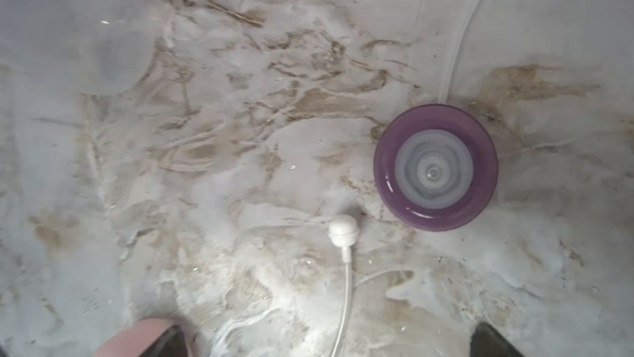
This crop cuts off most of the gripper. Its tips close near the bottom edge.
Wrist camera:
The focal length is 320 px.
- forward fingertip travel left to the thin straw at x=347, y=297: 84 mm
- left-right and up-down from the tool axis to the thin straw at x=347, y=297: right by 9 mm; down by 76 mm
